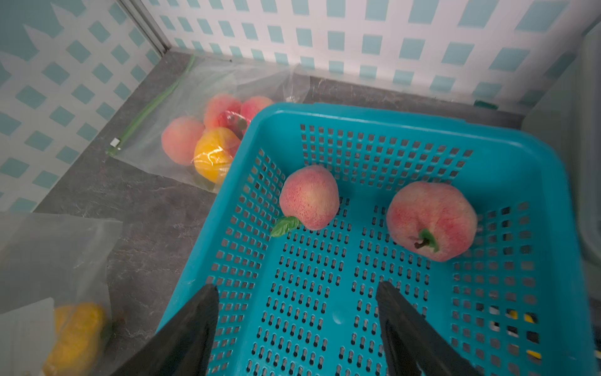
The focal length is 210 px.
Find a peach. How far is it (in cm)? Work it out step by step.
Position in the image: (309, 195)
Edge pixels: (279, 203), (338, 194)
Size in the image = √((338 − 279)² + (203 − 194)²) = 60 px
Physical size ≈ 6.9 cm
Distance = focal length × physical size ÷ size in the image = 210 × 6.9 ÷ 60 = 24.1 cm
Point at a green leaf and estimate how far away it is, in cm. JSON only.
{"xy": [285, 224], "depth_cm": 26.3}
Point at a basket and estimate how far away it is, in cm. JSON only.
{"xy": [374, 120], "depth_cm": 20.5}
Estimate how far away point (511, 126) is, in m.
0.291
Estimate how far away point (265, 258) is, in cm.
26.5
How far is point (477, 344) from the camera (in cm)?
17.3
